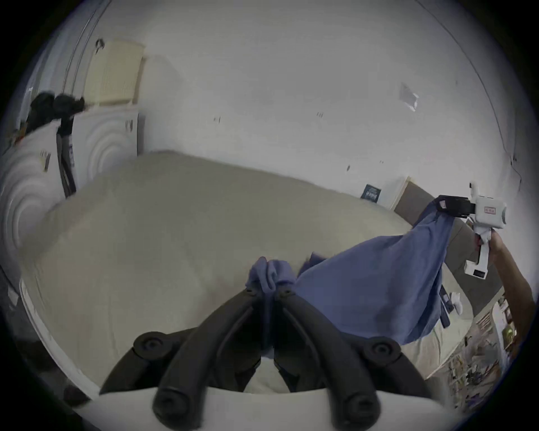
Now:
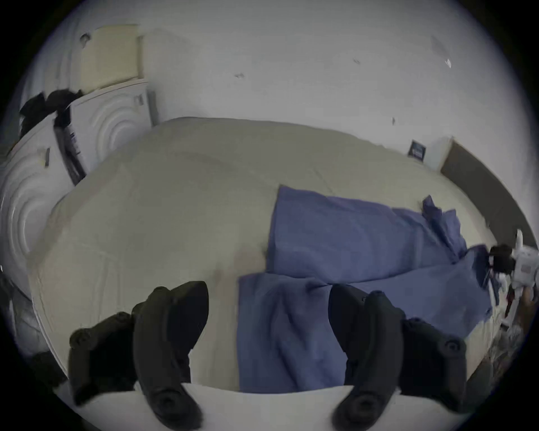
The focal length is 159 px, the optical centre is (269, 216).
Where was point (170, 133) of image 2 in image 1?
[152, 168]
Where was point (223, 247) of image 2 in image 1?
[179, 266]
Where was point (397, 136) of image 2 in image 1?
[352, 181]
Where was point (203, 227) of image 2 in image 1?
[169, 252]
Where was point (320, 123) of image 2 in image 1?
[281, 170]
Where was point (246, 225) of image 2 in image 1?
[195, 254]
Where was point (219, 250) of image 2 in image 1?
[177, 268]
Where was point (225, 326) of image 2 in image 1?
[174, 309]
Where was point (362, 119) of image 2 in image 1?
[319, 167]
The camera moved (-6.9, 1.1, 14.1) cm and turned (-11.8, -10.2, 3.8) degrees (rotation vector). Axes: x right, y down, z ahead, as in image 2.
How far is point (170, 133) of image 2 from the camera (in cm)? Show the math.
Match in image 1: (152, 168)
Lens distortion: too large to triangulate
Estimated depth ≈ 53.0 cm
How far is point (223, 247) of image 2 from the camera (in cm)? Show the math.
Match in image 1: (179, 266)
Lens distortion: too large to triangulate
Estimated depth ≈ 20.1 cm
